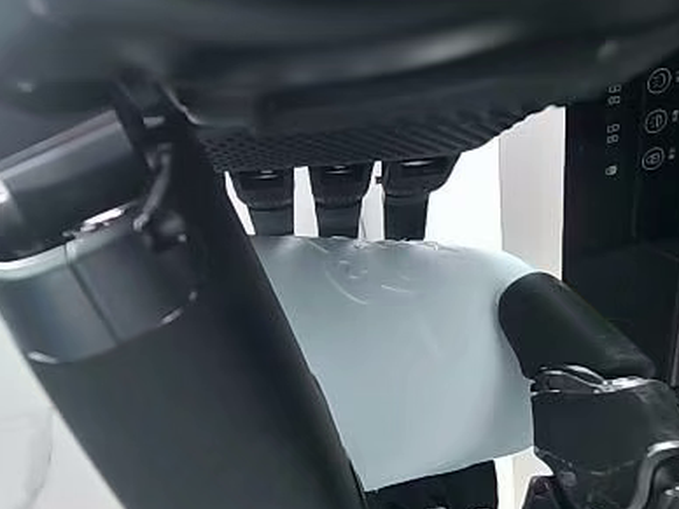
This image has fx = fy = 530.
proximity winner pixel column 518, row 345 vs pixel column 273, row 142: Pixel column 273, row 142
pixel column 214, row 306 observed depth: 2.5 inches
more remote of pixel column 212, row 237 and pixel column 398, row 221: Pixel column 398, row 221
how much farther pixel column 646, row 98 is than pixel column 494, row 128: 9.9 inches
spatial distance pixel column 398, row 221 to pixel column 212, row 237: 3.6 inches
